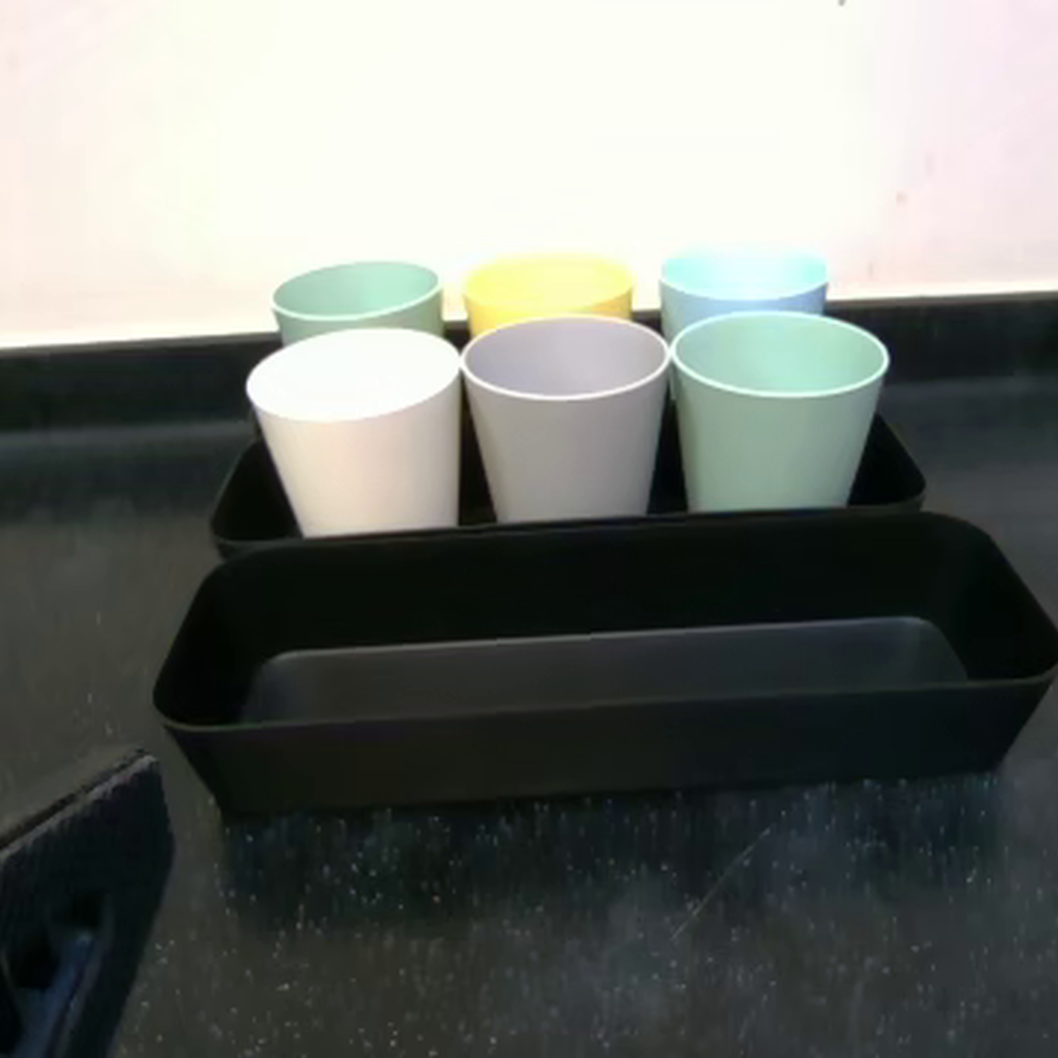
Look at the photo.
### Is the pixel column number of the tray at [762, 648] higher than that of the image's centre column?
yes

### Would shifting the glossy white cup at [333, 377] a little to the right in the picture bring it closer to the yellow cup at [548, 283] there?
yes

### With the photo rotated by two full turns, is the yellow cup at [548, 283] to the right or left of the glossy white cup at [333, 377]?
right

